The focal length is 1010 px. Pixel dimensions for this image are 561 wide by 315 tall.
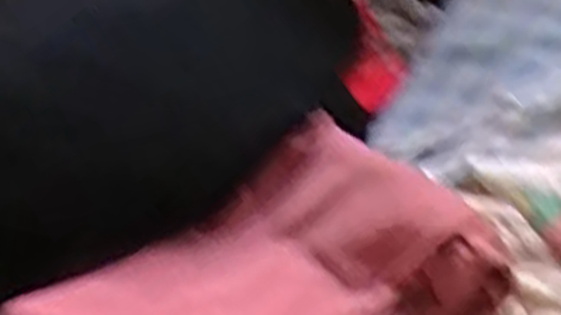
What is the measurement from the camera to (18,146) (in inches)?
33.48

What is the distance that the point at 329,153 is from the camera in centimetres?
83.6

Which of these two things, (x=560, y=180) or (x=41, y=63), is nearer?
(x=560, y=180)

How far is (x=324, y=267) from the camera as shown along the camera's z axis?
2.567ft

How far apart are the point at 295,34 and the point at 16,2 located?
0.253 m

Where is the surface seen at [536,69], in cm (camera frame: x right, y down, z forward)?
(22.0, -7.6, 85.7)

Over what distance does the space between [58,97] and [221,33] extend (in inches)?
6.16

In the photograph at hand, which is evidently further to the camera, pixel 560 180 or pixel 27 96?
pixel 27 96

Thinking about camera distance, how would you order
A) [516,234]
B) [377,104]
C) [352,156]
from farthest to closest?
[377,104]
[352,156]
[516,234]

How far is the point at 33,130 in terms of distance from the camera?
85.5 centimetres

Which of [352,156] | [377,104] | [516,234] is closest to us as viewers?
[516,234]

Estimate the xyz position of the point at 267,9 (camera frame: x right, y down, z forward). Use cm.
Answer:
(-1.2, -14.0, 96.1)

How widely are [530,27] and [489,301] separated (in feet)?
0.953

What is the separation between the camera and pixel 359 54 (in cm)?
98.2

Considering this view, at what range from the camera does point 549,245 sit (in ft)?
2.419

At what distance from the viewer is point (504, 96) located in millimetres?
832

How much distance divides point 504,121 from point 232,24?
26.7 centimetres

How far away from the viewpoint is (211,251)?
0.807 meters

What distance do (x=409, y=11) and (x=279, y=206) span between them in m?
0.294

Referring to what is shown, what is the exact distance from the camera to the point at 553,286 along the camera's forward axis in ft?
2.366

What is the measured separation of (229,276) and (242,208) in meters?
0.088

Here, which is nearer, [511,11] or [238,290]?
[238,290]

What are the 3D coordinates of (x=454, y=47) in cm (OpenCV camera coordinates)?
(16.2, -10.3, 92.9)
